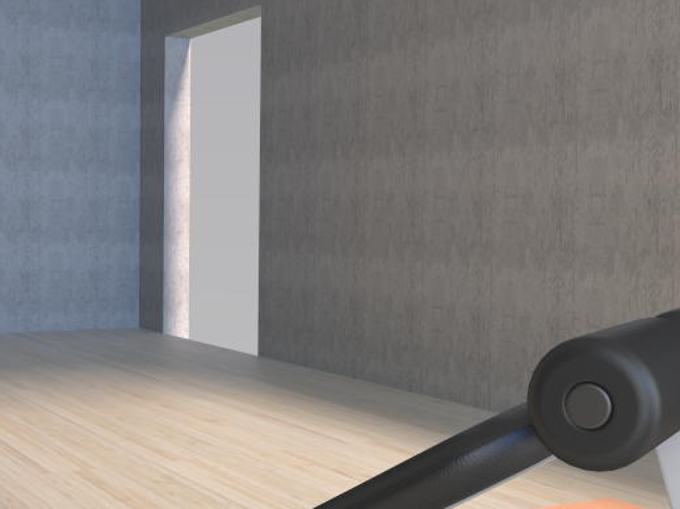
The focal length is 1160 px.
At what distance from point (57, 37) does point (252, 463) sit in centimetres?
505

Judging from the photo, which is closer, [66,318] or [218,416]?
[218,416]

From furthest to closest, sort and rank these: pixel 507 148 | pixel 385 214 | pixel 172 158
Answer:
pixel 172 158 → pixel 385 214 → pixel 507 148

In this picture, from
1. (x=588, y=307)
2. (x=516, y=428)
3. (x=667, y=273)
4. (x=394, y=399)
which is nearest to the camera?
(x=516, y=428)

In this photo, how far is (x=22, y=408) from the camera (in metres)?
4.84

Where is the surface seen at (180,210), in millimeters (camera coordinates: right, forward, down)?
(-1115, 8098, -307)

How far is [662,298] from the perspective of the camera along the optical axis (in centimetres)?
417

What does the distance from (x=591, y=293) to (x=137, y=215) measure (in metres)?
4.65

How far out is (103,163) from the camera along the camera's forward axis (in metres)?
8.26

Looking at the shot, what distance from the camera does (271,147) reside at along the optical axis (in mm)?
6683

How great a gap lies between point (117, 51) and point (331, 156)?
2.84 m

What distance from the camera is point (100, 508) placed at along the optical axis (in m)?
3.21

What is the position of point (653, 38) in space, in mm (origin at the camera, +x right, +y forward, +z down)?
(1113, 4206, -769)

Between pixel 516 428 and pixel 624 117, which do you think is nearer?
pixel 516 428

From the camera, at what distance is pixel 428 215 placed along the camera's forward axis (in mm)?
5373

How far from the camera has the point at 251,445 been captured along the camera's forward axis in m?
4.15

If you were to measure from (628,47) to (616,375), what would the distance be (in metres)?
3.82

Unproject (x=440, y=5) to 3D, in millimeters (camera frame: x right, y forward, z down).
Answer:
(451, 5286, -1121)

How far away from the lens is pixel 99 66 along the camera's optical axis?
823 centimetres

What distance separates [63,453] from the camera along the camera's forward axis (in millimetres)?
3948

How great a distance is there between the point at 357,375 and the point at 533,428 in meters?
5.21

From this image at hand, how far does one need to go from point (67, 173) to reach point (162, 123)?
30.2 inches

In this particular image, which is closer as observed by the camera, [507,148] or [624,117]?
[624,117]
